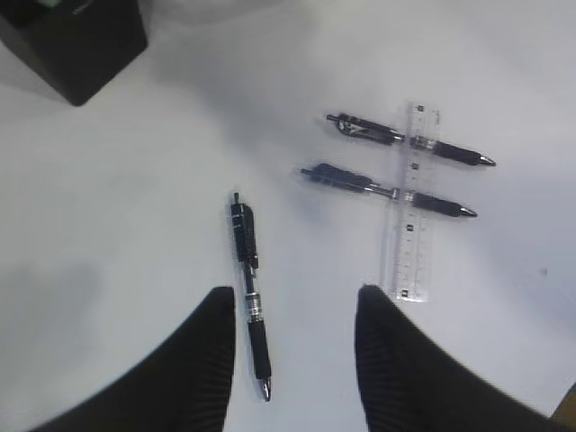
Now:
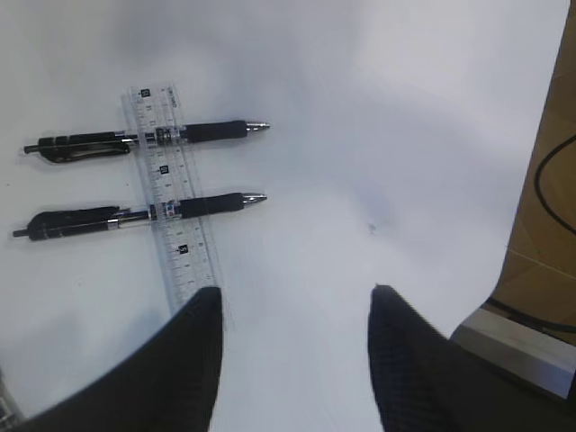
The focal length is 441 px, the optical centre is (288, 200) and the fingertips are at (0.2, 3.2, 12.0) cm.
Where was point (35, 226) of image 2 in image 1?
[317, 171]
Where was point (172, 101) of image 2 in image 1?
[436, 121]
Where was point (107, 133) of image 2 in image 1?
[385, 127]
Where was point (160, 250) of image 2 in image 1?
[394, 222]
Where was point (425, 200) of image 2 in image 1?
out of view
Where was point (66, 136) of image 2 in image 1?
[357, 118]
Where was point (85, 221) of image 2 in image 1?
[349, 182]
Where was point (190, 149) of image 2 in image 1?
[436, 159]
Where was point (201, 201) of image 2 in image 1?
[431, 199]
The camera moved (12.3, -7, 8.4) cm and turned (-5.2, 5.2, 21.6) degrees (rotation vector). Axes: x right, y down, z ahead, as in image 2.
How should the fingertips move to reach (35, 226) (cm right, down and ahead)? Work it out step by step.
In image 1: (317, 171)
Lens distortion: small
Corrected for the turn = (317, 171) rotated by (5.2, -5.2, -21.6) degrees = (258, 130)
Shift in x = 258 − 35 = 223 px
Pixels from centre = 258 − 288 = -30 px
Depth = (focal length × move right − pixels from centre × move ahead) / shift = (441 × 12.3 − (-30) × 8.4) / 223 = (5424.3 − (-252)) / 223 = 5676.3 / 223 = 25.5 cm
Right of the camera ≈ -14.5 cm
Down from the camera ≈ 1.4 cm
From the fingertips = (right, down, depth) − fingertips = (-14.5, 1.4, 25.5) − (0.2, 3.2, 12.0) = (-14.7, -1.8, 13.5) cm
Between the fingers? no
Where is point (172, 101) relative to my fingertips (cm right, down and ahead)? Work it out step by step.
In image 1: (436, 121)
Lens distortion: small
Corrected for the turn = (436, 121) rotated by (5.2, -5.2, -21.6) degrees = (350, 40)
Shift in x = 350 − 172 = 178 px
Pixels from centre = 350 − 288 = 62 px
Depth = (focal length × move right − pixels from centre × move ahead) / shift = (441 × 12.3 − 62 × 8.4) / 178 = (5424.3 − 520.8) / 178 = 4903.5 / 178 = 27.5 cm
Right of the camera = (x − centre x) × depth / focal length = (172 − 288) × 27.5 / 441 = -7.2 cm
Down from the camera = (y − centre y) × depth / focal length = (101 − 200) × 27.5 / 441 = -6.2 cm
From the fingertips = (right, down, depth) − fingertips = (-7.2, -6.2, 27.5) − (0.2, 3.2, 12.0) = (-7.4, -9.4, 15.5) cm
Between the fingers? no
